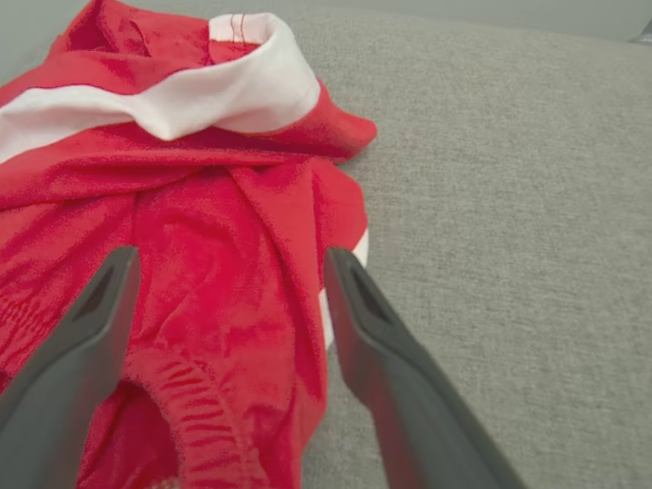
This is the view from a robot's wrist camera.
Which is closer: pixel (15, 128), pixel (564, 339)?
Pixel (15, 128).
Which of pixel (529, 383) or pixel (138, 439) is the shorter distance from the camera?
Pixel (138, 439).
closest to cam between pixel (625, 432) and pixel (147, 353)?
Pixel (147, 353).
